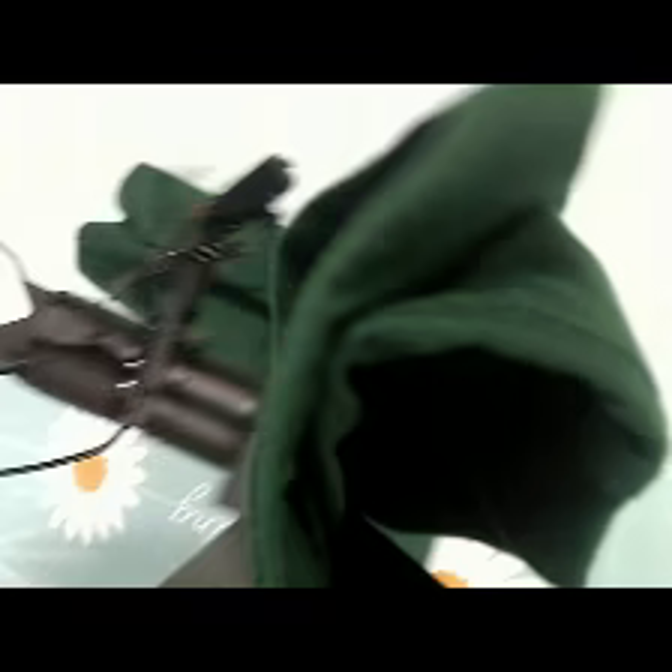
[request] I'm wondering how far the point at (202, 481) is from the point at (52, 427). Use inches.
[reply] 6.9 in
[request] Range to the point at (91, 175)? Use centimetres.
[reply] 60.0 cm
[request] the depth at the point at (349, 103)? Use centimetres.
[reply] 50.6 cm
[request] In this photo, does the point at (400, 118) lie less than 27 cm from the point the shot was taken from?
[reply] No
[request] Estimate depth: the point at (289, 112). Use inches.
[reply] 20.8 in
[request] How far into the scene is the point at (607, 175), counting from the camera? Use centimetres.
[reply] 41.9 cm
